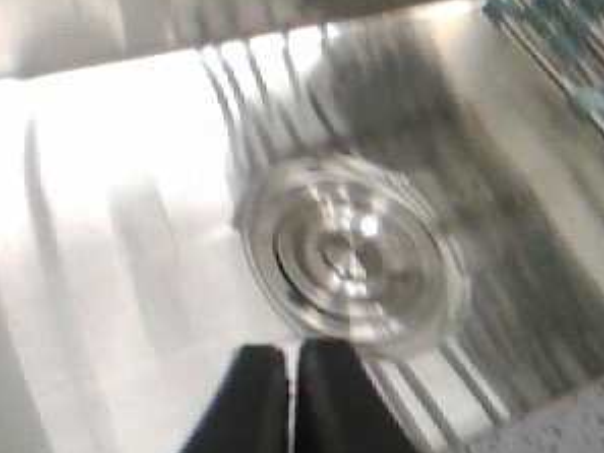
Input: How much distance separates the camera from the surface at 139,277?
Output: 51.5 cm
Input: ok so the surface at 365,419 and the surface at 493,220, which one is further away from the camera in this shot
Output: The surface at 493,220
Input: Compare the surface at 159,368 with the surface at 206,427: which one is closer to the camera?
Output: The surface at 206,427
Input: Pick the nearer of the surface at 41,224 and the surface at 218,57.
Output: The surface at 41,224
